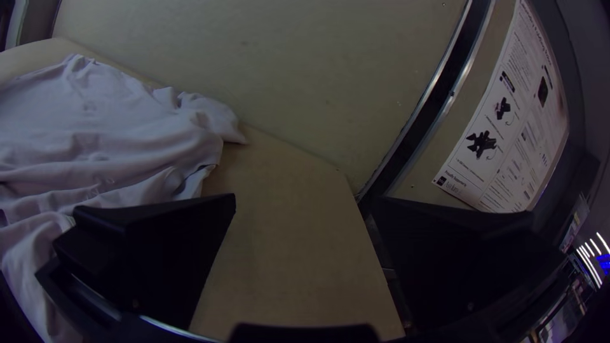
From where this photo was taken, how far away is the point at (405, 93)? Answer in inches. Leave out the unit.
21.6

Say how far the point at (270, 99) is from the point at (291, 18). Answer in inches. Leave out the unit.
8.3

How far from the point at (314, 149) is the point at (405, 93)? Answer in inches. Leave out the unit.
11.9

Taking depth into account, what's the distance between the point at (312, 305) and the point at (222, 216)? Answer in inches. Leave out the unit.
7.2

